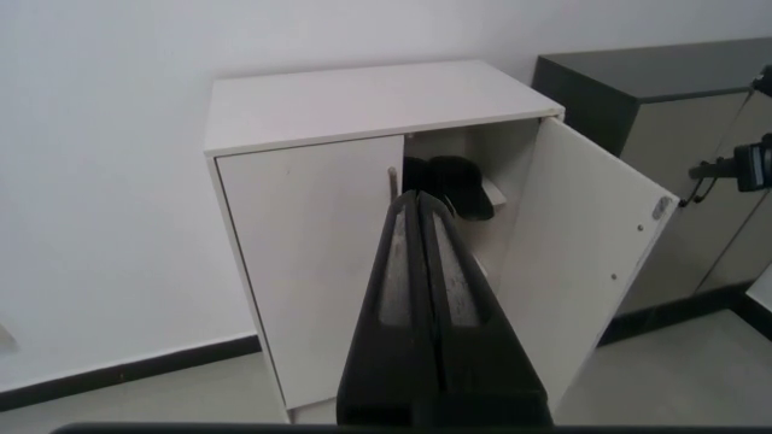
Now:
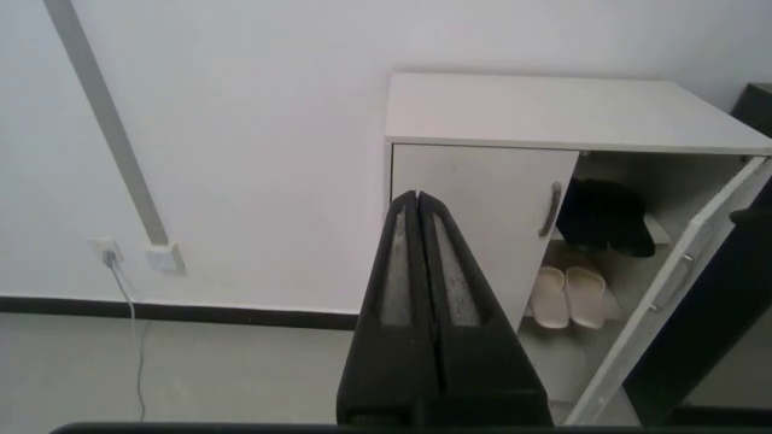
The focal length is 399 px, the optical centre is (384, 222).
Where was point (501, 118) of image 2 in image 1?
[326, 114]
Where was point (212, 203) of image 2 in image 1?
[33, 258]
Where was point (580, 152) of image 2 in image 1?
[405, 135]
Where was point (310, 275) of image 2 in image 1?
[182, 310]
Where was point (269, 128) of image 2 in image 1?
[84, 160]
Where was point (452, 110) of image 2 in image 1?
[277, 112]
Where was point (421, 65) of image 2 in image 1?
[245, 69]
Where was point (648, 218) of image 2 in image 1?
[486, 183]
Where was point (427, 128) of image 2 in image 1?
[248, 135]
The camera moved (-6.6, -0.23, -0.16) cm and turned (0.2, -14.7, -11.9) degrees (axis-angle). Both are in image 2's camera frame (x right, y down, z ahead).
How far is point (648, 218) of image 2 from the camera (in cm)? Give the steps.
Same point in image 1: (486, 183)
Lens distortion: small
With the camera's turn undone = (486, 183) rotated by (-0.2, 14.7, 11.9) degrees = (611, 216)
Shift in x = 611 − 648 = -37 px
Pixels from centre = 611 − 384 = 227 px
Depth = (focal length × move right − pixels from centre × move ahead) / shift = (399 × (-6.6) − 227 × (-0.16)) / (-37) = (-2633.4 − (-36.32)) / (-37) = -2597.08 / (-37) = 70.2 cm
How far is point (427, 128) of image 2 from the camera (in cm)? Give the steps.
Same point in image 1: (248, 135)
Lens distortion: small
With the camera's turn undone = (248, 135) rotated by (-0.2, 14.7, 11.9) degrees = (374, 126)
Shift in x = 374 − 427 = -53 px
Pixels from centre = 374 − 384 = -10 px
Depth = (focal length × move right − pixels from centre × move ahead) / shift = (399 × (-6.6) − (-10) × (-0.16)) / (-53) = (-2633.4 − 1.6) / (-53) = -2635 / (-53) = 49.7 cm
